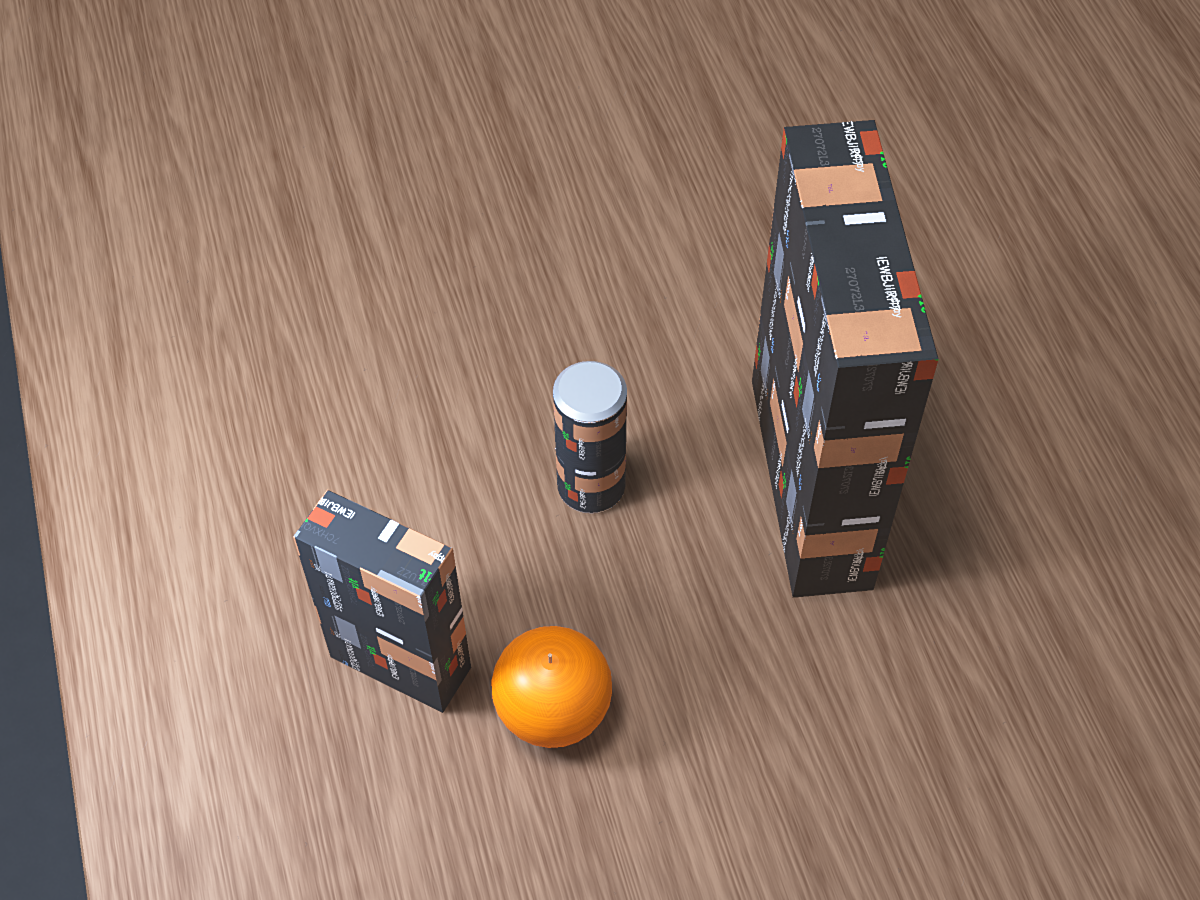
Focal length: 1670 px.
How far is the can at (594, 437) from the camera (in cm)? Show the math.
Physical span ≈ 5.1 cm
Opposite edges: (555, 437), (625, 437)
Span in pixels = 625 - 555 = 70 px
Depth = focal length × physical span / span in pixels = 1670 × 5.1 / 70 = 121.7 cm
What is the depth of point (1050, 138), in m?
1.503
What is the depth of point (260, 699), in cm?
120.3
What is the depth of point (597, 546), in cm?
127.2
